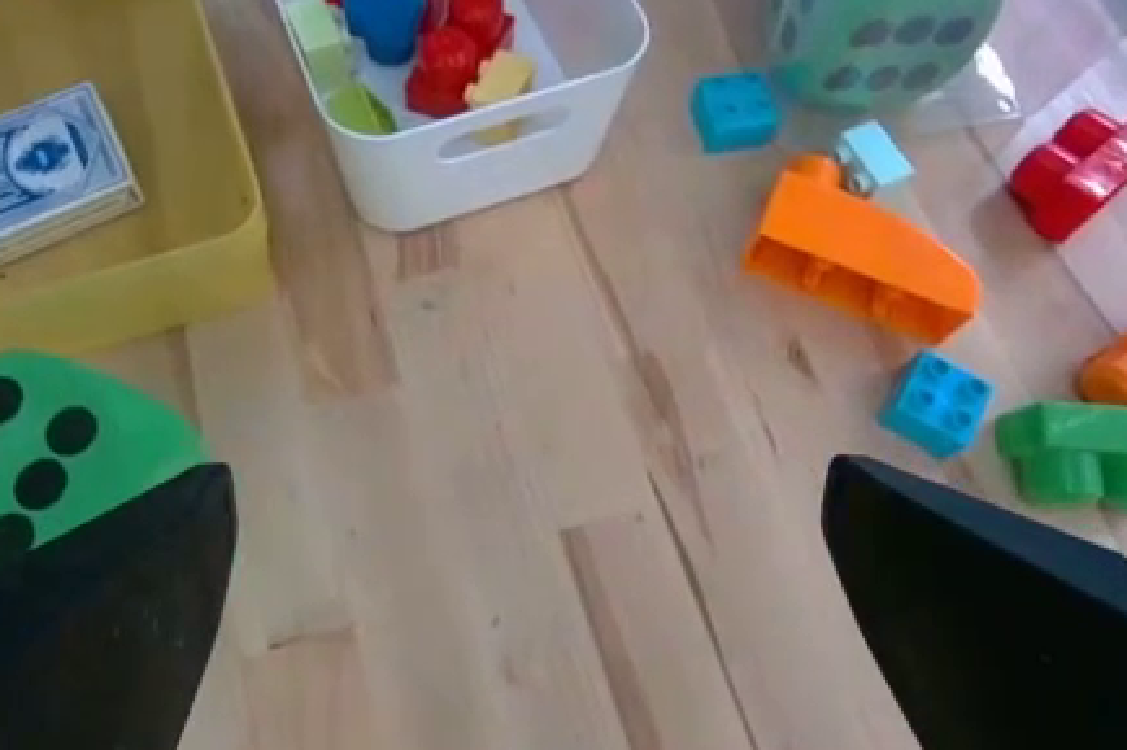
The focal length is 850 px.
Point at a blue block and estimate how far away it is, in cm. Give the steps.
Position in the image: (938, 398)
Opposite edges: (916, 442), (960, 366)
Span in pixels = √((960 − 916)² + (442 − 366)²) = 88 px
Actual span ≈ 3.7 cm
Distance from the camera = focal length × actual span / span in pixels = 850 × 3.7 / 88 = 35.7 cm
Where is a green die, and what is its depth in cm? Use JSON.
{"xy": [40, 445], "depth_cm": 27.2}
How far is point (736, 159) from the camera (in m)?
0.415
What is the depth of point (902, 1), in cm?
31.8
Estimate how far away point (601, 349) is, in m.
0.374
